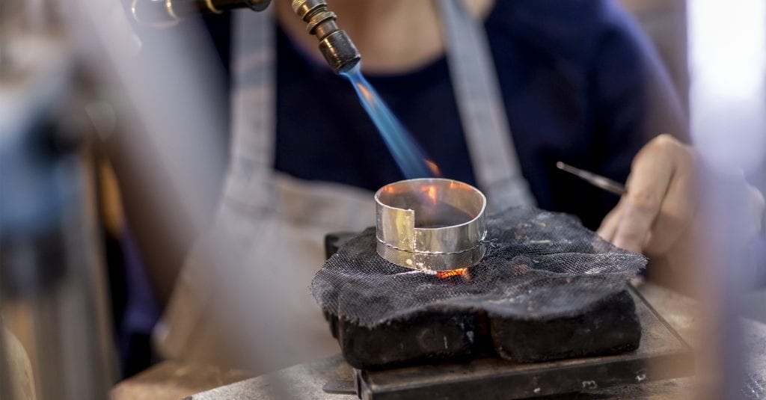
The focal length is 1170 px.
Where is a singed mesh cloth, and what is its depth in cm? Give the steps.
Pixel: (490, 285)
Opposite edges: (311, 290), (644, 258)
Span in the image = √((644 - 311)² + (290 - 258)²) = 335 px
True span ≈ 17.2 cm
Distance from the camera = focal length · true span / span in the image = 1170 · 17.2 / 335 = 60.1 cm
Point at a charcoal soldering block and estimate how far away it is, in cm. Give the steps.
Pixel: (571, 333)
Opposite edges: (494, 344), (639, 322)
Span in the image = √((639 - 494)² + (344 - 322)²) = 147 px
True span ≈ 7.2 cm
Distance from the camera = focal length · true span / span in the image = 1170 · 7.2 / 147 = 57.3 cm
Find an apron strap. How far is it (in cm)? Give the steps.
Pixel: (253, 110)
Opposite edges: (250, 208), (254, 13)
Span in the image = √((254 - 250)² + (208 - 13)²) = 195 px
True span ≈ 16.4 cm
Distance from the camera = focal length · true span / span in the image = 1170 · 16.4 / 195 = 98.4 cm
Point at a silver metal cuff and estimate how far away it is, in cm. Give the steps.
Pixel: (431, 223)
Opposite edges: (376, 217), (485, 229)
Span in the image = √((485 - 376)² + (229 - 217)²) = 110 px
True span ≈ 5.7 cm
Distance from the camera = focal length · true span / span in the image = 1170 · 5.7 / 110 = 60.6 cm
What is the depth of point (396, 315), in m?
0.566
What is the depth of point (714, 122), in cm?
119.6
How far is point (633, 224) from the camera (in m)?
0.741
